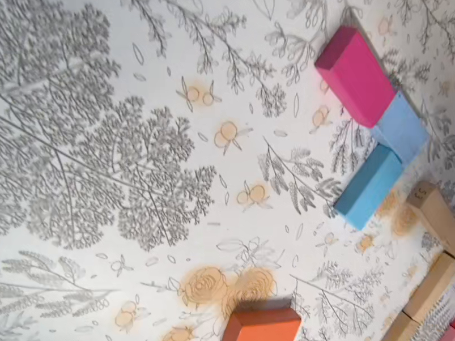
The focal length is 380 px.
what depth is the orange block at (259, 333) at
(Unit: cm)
I'd estimate 27.8 centimetres.
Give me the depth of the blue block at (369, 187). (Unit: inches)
Its depth is about 11.1 inches.
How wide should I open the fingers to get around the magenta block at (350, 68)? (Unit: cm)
Around 3.3 centimetres across.
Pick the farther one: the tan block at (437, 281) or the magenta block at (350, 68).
The tan block lies farther out.
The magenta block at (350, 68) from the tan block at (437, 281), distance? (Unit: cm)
They're about 28.5 centimetres apart.
